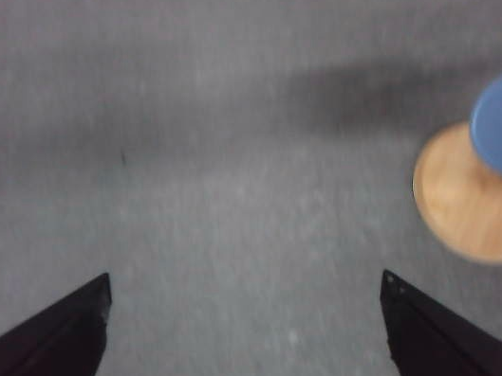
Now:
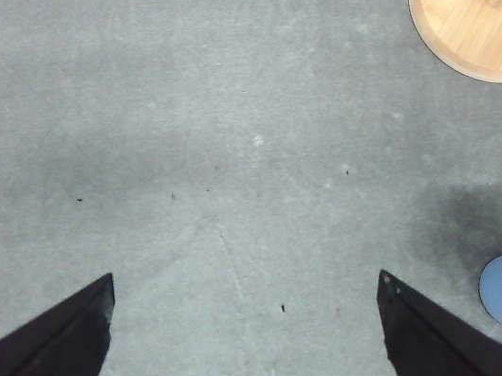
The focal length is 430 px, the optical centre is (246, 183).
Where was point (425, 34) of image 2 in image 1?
[431, 225]
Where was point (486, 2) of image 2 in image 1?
[482, 192]
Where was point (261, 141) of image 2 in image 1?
[298, 339]
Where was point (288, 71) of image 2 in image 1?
[315, 270]
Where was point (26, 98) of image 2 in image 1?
hidden
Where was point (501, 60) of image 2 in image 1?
[501, 245]
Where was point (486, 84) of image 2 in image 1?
[489, 266]
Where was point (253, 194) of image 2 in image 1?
out of view
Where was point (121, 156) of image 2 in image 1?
[181, 366]
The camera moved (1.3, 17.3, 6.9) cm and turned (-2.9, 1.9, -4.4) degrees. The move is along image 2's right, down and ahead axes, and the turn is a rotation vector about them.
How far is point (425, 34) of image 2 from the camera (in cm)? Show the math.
Match in image 1: (431, 225)
Lens distortion: small
Without the rotation = (431, 225) rotated by (2.9, -1.9, 4.4) degrees = (411, 216)
Parallax in y = 216 − 34 = 182 px
Pixels from centre = 216 − 183 = 33 px
Depth = (focal length × move down − pixels from centre × move ahead) / parallax = (430 × 17.3 − 33 × 6.9) / 182 = (7439 − 227.7) / 182 = 7211.3 / 182 = 39.6 cm
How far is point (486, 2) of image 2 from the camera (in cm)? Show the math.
Match in image 1: (482, 192)
Lens distortion: small
Without the rotation = (482, 192) rotated by (2.9, -1.9, 4.4) degrees = (463, 187)
Parallax in y = 187 − 2 = 185 px
Pixels from centre = 187 − 183 = 4 px
Depth = (focal length × move down − pixels from centre × move ahead) / parallax = (430 × 17.3 − 4 × 6.9) / 185 = (7439 − 27.6) / 185 = 7411.4 / 185 = 40.1 cm
